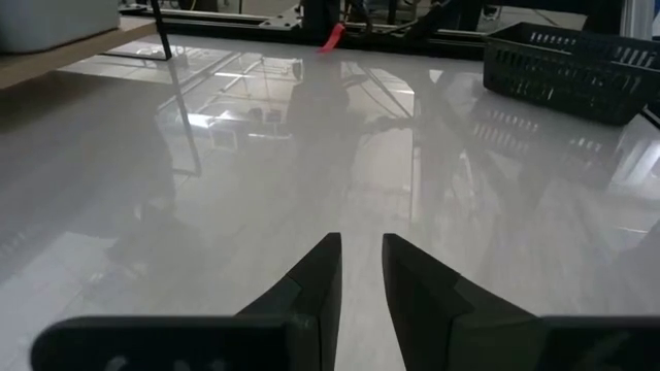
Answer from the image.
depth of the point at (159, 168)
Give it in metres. From where the picture was taken, the point at (159, 168) is about 0.232 metres away.
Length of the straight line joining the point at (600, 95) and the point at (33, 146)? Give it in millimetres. The estimated distance from the point at (33, 146) to the point at (600, 95) is 467 millimetres.
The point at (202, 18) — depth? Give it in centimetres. The depth of the point at (202, 18) is 54.9 centimetres.
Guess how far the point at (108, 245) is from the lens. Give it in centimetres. Along the camera's viewing axis, the point at (108, 245) is 17.6 centimetres out.
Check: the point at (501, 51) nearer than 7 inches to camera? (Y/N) N.
